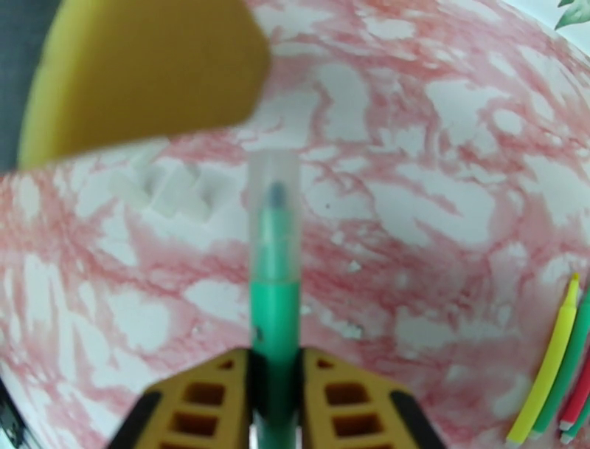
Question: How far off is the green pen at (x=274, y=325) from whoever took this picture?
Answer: Roughly 3.1 inches from the viewpoint.

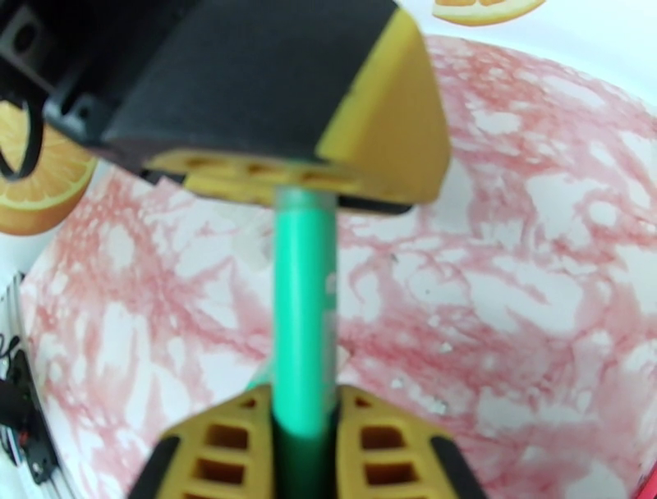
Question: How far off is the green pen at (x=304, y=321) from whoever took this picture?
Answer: Roughly 2.8 inches from the viewpoint.

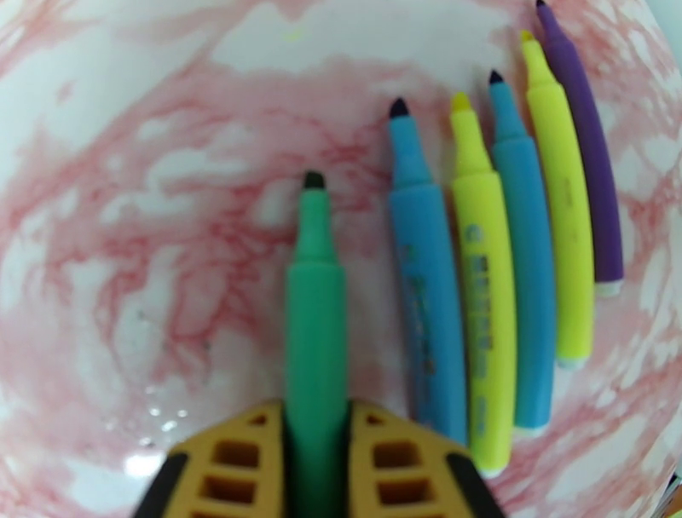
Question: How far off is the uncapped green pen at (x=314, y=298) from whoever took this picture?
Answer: Roughly 3.1 inches from the viewpoint.

